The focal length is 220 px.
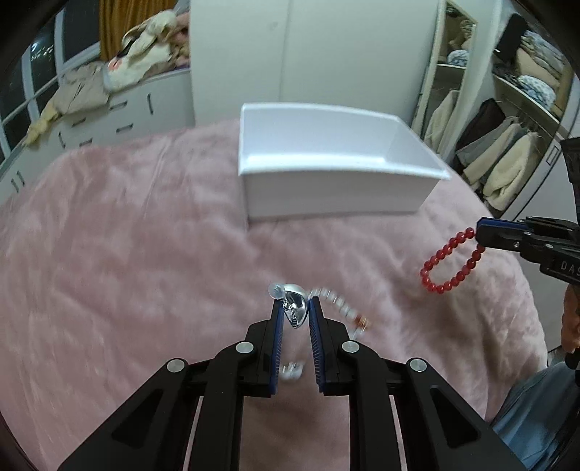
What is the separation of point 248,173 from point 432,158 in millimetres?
278

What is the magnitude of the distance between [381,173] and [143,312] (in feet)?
1.057

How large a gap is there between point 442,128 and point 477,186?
1.962 feet

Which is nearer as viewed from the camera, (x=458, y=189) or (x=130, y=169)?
(x=130, y=169)

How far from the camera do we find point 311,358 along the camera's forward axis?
0.691 feet

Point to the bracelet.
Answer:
(451,265)

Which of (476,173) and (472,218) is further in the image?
(476,173)

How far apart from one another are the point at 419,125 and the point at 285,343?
1416mm

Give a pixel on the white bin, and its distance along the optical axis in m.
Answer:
[326,196], 0.271 m

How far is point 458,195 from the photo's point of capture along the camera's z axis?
14.93 inches

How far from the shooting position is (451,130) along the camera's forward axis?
1205 millimetres

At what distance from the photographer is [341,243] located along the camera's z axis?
0.282m

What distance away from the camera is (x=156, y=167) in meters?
0.333

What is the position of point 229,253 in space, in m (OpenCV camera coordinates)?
(-0.075, 0.004, 0.262)

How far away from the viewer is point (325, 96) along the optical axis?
0.953 metres

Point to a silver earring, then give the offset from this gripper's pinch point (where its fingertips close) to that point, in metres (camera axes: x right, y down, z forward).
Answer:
[294,306], offset (0.002, -0.004, -0.013)

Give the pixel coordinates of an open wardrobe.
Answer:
(508, 145)

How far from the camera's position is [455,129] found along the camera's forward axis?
1.168 metres

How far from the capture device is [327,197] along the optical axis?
10.83 inches

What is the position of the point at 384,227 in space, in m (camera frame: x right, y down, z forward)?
(0.135, -0.033, 0.304)
